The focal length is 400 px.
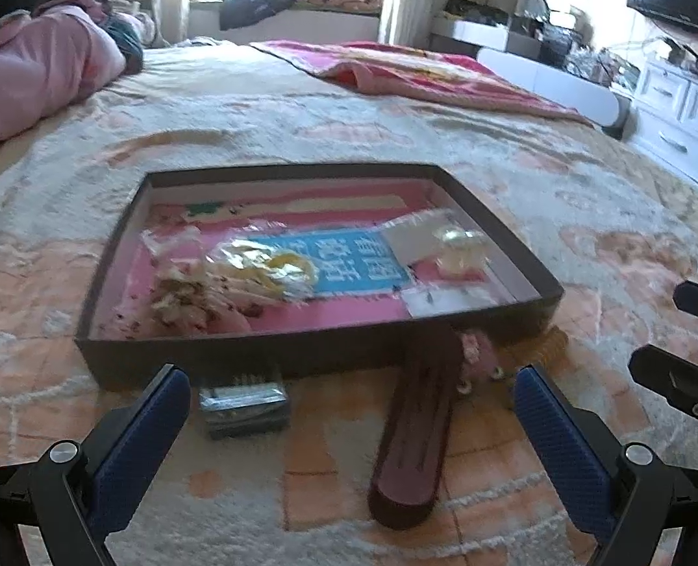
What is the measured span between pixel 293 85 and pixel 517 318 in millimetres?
735

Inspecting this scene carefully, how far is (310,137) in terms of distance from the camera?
541mm

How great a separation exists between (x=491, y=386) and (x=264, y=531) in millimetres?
152

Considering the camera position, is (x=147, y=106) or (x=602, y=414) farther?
(x=147, y=106)

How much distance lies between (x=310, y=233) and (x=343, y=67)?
63.7 centimetres

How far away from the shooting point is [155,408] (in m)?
0.09

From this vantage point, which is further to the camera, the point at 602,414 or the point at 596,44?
the point at 596,44

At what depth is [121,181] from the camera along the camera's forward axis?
401mm

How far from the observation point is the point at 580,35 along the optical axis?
1.76m

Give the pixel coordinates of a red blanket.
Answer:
[415,75]

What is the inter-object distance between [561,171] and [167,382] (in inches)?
25.49

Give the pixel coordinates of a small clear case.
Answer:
(243,409)

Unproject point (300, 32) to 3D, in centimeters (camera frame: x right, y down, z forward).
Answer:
(-33.9, -175.0, 239.7)

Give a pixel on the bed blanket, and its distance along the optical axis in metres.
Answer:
(26, 302), 0.232 metres

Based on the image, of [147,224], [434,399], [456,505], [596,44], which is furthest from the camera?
[596,44]

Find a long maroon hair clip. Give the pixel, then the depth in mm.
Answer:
[415,438], 171 mm

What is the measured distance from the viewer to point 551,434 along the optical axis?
0.09 m

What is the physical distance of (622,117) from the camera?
1.40m

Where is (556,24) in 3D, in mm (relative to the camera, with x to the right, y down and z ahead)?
(1305, -1588, 1859)

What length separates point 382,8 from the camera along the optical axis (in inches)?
96.28

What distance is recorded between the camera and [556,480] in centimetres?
7.9

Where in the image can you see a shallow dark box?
(519,263)
